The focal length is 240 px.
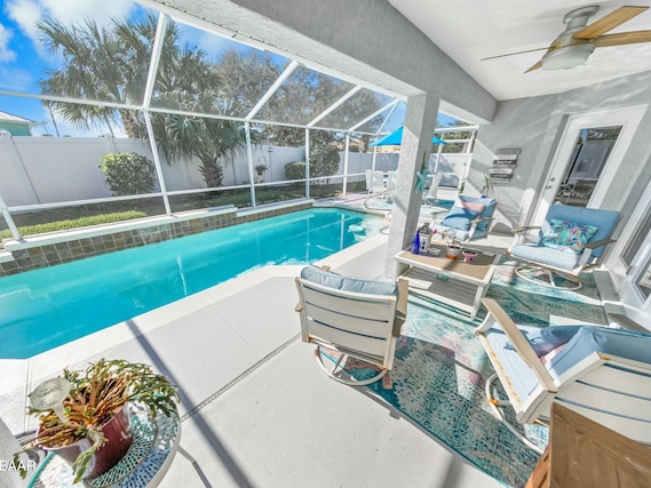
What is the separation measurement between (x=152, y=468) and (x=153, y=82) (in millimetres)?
5290

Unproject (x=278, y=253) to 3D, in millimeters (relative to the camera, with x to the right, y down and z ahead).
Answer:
(-1117, 208, 5243)

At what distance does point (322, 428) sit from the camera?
4.84 feet

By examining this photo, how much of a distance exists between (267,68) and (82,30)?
2689 millimetres

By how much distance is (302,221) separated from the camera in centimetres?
703

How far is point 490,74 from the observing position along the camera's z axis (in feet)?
11.1

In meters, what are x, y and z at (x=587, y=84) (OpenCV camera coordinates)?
(4.06, -2.52, 4.04)

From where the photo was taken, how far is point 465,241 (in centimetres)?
425

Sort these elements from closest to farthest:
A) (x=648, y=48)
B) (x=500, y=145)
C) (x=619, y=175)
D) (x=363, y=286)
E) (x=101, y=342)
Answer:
1. (x=363, y=286)
2. (x=101, y=342)
3. (x=648, y=48)
4. (x=619, y=175)
5. (x=500, y=145)

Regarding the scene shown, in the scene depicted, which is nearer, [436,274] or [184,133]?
[436,274]

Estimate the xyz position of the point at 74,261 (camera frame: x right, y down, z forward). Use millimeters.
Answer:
(-4780, 326, 4080)

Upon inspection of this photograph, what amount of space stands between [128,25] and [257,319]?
4493mm

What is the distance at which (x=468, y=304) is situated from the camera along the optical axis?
2710 mm

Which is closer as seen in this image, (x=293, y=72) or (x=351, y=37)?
(x=351, y=37)

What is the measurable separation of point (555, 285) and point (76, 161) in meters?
10.6

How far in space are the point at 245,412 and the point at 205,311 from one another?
3.97 feet

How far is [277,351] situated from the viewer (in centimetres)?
198

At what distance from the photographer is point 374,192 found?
8905 mm

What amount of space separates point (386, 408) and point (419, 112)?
278cm

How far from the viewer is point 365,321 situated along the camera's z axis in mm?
1514

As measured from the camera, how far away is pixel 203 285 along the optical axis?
12.7ft

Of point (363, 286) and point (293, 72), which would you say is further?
point (293, 72)

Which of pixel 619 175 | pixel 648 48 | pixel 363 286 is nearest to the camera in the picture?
pixel 363 286
